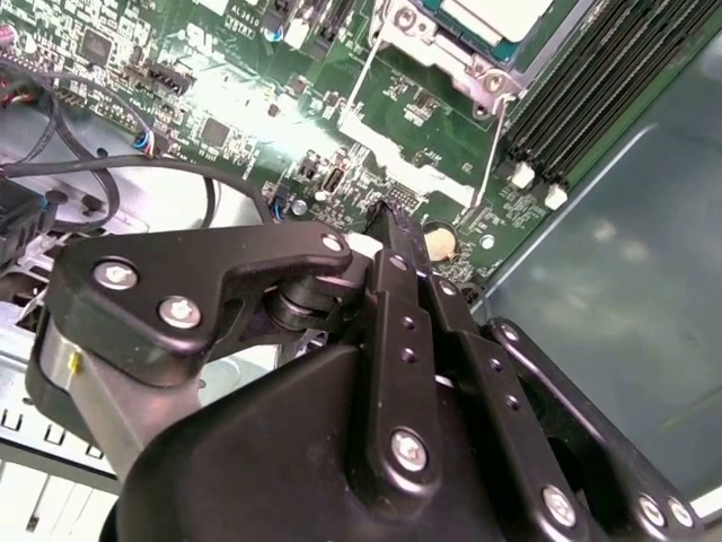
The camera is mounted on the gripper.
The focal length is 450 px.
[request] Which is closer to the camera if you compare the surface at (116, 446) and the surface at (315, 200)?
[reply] The nearer one is the surface at (116, 446).
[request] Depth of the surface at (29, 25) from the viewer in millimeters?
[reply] Roughly 189 mm from the viewpoint.
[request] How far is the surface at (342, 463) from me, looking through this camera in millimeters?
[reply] Around 68 mm.
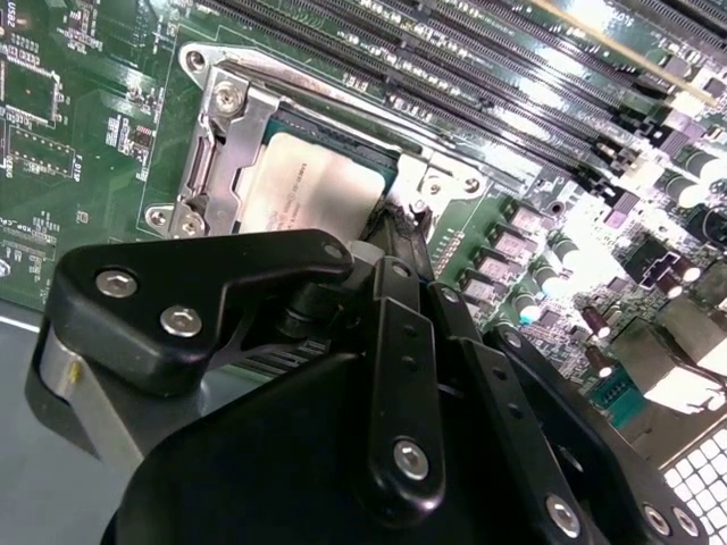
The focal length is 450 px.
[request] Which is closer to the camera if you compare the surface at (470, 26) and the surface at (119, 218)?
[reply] The nearer one is the surface at (470, 26).
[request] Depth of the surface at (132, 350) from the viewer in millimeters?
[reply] Roughly 68 mm from the viewpoint.
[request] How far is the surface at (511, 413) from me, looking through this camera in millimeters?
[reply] Around 87 mm.
